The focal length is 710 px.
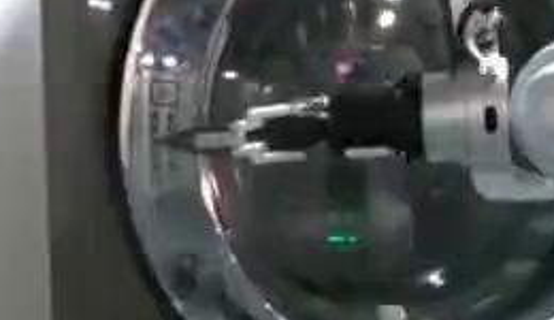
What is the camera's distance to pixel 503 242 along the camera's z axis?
2.276 ft

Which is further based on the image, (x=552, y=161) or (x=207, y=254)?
(x=207, y=254)

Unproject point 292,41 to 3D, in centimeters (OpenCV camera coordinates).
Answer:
(1.3, -10.7, 64.4)

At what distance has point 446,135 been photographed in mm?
476

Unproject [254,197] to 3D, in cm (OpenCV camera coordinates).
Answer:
(-2.2, 3.4, 64.6)

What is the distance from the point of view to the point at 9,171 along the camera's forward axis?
1.454 m

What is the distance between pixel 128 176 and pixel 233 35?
154 mm

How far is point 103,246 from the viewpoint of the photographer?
0.630m

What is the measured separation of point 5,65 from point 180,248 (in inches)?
39.27

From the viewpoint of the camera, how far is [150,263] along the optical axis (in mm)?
607

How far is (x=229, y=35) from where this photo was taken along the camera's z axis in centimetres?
62.2

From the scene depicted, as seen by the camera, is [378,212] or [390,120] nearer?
[390,120]

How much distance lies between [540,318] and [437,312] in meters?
0.094

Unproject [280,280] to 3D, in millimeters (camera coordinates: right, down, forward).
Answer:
(2, 110, 644)

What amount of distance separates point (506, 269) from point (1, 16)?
3.804 feet

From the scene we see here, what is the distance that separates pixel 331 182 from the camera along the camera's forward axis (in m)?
0.667

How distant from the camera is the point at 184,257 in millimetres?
613

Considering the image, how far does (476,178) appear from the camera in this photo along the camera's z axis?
488 millimetres

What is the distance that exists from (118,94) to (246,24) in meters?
0.129
